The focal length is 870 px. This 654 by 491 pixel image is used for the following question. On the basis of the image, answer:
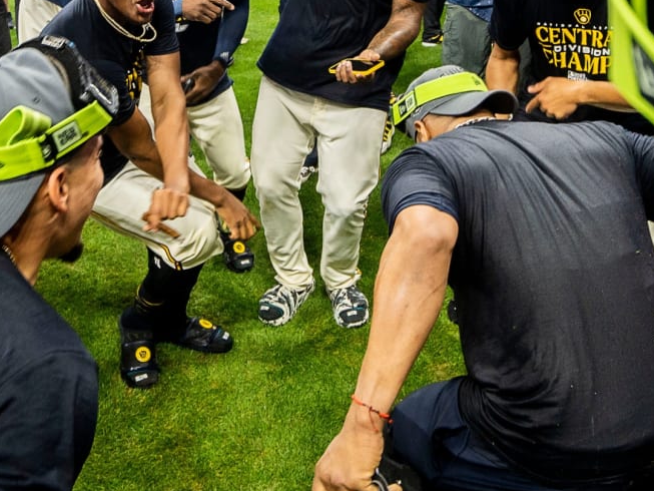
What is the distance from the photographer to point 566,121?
4.67 m

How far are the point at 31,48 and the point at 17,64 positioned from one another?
29cm

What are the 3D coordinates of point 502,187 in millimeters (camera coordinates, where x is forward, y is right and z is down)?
(2685, 537, -179)

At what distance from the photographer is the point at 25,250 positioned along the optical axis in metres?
2.24

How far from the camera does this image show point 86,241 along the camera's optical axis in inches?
242

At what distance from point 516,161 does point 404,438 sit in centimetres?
102

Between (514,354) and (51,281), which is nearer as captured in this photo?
(514,354)

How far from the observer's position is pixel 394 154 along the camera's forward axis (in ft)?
24.1

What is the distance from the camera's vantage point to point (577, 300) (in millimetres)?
2624

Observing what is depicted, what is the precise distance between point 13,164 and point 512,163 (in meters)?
1.49

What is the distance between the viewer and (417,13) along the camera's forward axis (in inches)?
204

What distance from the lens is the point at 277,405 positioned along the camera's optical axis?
4.60 meters

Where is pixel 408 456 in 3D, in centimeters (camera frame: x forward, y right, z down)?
(302, 27, 71)

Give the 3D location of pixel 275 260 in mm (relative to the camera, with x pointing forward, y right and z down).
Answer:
(5478, -323, 88)

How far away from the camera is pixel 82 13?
440 centimetres

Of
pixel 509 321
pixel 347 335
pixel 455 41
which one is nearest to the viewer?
pixel 509 321

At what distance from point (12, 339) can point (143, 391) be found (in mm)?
2791

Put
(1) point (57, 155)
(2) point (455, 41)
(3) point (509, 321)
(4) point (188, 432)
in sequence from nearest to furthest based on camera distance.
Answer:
(1) point (57, 155) → (3) point (509, 321) → (4) point (188, 432) → (2) point (455, 41)

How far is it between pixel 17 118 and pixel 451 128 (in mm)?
1676

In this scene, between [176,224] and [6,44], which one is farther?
[6,44]

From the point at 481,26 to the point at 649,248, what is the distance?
383cm

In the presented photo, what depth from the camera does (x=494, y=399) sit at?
2744 mm

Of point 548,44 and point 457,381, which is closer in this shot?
point 457,381
